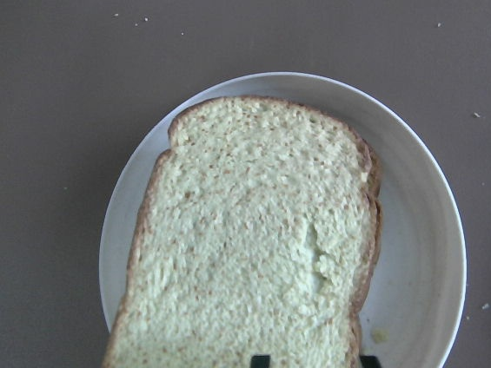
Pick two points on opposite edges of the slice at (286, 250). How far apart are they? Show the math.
Physical span ≈ 12.5 cm
Edges: (138, 223), (373, 267)
Span in the image = √((373 - 138)² + (267 - 223)²) = 239 px
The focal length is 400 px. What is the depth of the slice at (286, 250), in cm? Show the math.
Depth = focal length × physical span / span in the image = 400 × 12.5 / 239 = 20.9 cm
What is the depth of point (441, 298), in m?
0.20
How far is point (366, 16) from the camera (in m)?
0.25
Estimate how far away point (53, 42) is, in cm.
32.4
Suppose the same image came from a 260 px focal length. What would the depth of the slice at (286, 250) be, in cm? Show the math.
Depth = focal length × physical span / span in the image = 260 × 12.5 / 239 = 13.6 cm
